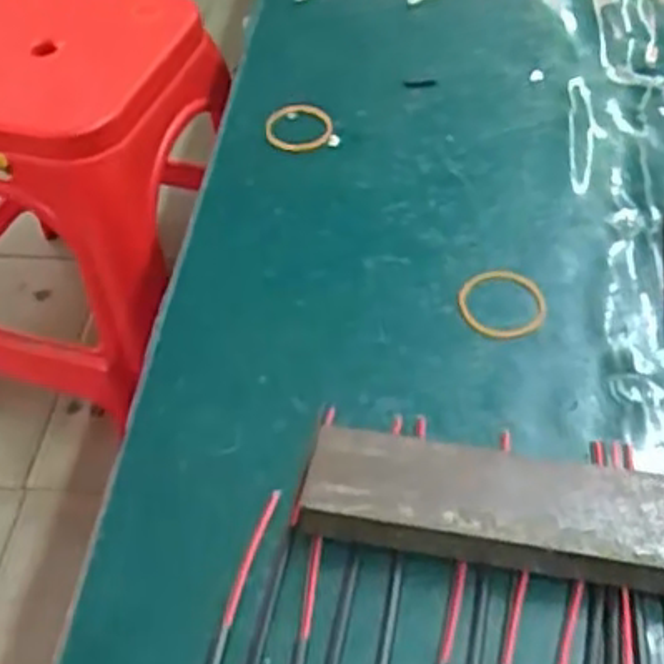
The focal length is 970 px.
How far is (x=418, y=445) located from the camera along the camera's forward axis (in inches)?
13.00

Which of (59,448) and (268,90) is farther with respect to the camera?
(59,448)

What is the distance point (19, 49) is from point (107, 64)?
0.329ft

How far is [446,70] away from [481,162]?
7.4 cm

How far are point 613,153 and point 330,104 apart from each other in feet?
0.443

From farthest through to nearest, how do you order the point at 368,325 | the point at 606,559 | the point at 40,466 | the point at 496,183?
the point at 40,466, the point at 496,183, the point at 368,325, the point at 606,559

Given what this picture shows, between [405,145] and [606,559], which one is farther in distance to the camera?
[405,145]

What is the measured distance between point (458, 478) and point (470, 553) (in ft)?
0.077

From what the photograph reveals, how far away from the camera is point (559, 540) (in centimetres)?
30.2

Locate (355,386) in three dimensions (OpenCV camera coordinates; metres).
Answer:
(0.009, 0.020, 0.363)

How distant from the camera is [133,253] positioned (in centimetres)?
95.9

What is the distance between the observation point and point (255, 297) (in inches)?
15.56

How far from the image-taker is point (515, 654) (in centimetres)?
29.9

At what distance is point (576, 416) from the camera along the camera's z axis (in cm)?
35.4

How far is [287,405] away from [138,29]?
700 mm

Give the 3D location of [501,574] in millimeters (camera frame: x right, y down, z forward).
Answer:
(53, 76, 315)

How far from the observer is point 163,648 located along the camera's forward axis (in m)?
0.303

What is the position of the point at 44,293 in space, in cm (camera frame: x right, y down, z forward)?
(-39.2, -5.2, 131.7)

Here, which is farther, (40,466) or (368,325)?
(40,466)

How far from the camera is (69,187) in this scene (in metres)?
0.913

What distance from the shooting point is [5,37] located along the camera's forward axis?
958 mm

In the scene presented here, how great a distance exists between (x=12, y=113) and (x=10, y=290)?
13.27 inches

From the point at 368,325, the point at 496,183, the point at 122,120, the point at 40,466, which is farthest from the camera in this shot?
the point at 40,466
